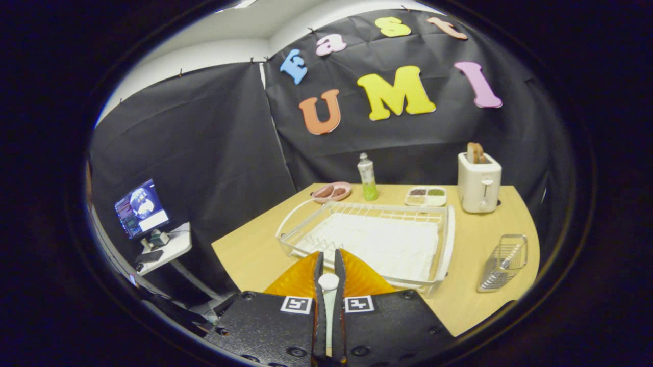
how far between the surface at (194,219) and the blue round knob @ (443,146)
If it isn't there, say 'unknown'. unknown
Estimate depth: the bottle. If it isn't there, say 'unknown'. From where the picture was taken, the bottle is about 65.0 centimetres away.
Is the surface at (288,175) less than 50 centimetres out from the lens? no
